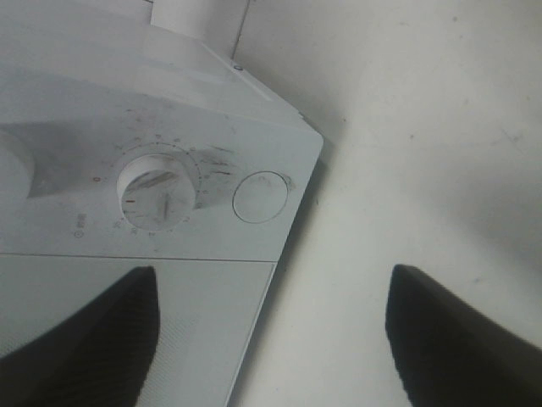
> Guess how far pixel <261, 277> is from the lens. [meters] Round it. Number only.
0.28
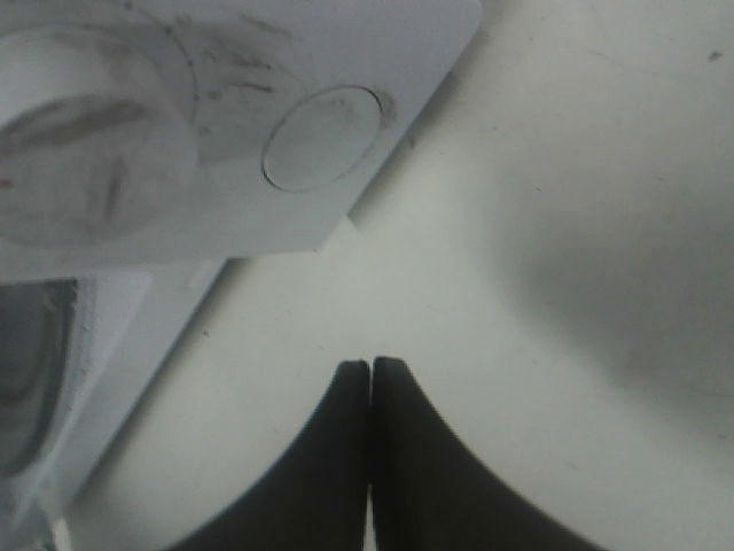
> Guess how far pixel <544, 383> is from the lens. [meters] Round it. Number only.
0.16
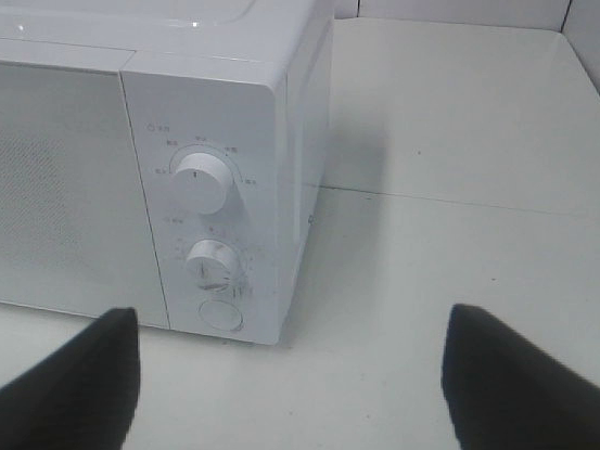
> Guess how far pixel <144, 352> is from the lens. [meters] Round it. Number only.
0.46
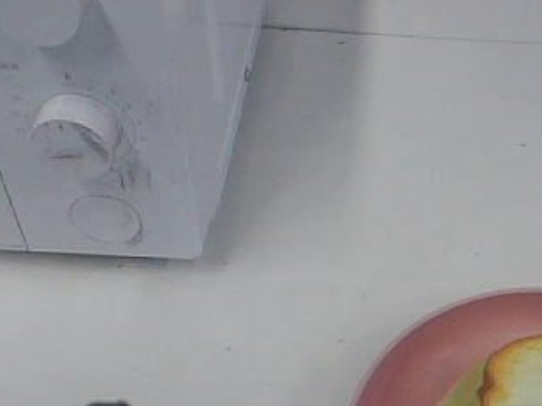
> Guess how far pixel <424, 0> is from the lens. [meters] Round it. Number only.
0.69
